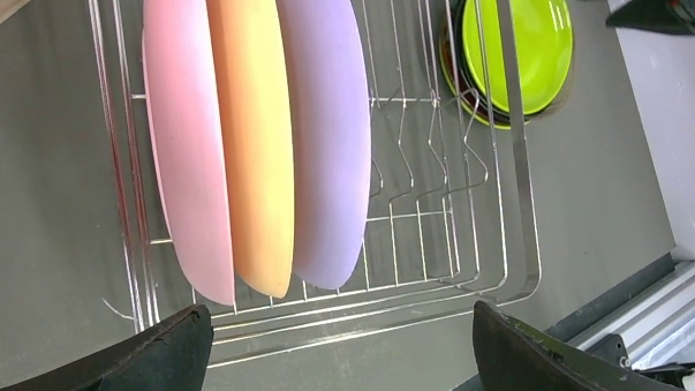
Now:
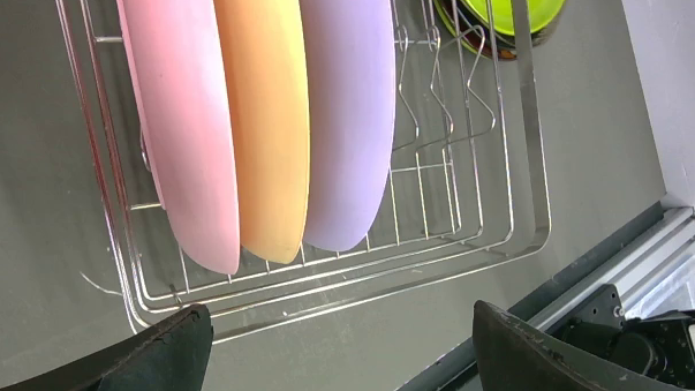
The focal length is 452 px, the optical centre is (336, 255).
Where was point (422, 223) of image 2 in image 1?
[421, 266]
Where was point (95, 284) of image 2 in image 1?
[114, 309]
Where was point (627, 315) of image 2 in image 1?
[634, 366]
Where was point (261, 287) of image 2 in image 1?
[264, 319]
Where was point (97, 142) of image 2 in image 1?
[126, 184]
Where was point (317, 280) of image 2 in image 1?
[318, 315]
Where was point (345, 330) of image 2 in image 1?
[343, 365]
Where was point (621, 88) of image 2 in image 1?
[625, 143]
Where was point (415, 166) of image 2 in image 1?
[415, 213]
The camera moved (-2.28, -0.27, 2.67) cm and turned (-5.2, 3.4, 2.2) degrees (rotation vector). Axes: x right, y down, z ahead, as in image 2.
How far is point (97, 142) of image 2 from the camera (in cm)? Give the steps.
In image 1: (126, 184)
Lens distortion: small
Without the rotation = (126, 184) rotated by (5.2, -3.4, -2.2) degrees = (85, 147)
Parallax in x = 85 − 97 = -12 px
Pixels from centre = 85 − 336 = -251 px
Depth = (focal length × move right − pixels from centre × move ahead) / parallax = (452 × (-2.28) − (-251) × 2.67) / (-12) = (-1030.56 − (-670.17)) / (-12) = -360.39 / (-12) = 30.0 cm
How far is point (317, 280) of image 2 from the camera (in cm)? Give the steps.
In image 1: (318, 315)
Lens distortion: small
Without the rotation = (318, 315) rotated by (5.2, -3.4, -2.2) degrees = (293, 275)
Parallax in x = 293 − 317 = -24 px
Pixels from centre = 293 − 336 = -43 px
Depth = (focal length × move right − pixels from centre × move ahead) / parallax = (452 × (-2.28) − (-43) × 2.67) / (-24) = (-1030.56 − (-114.81)) / (-24) = -915.75 / (-24) = 38.2 cm
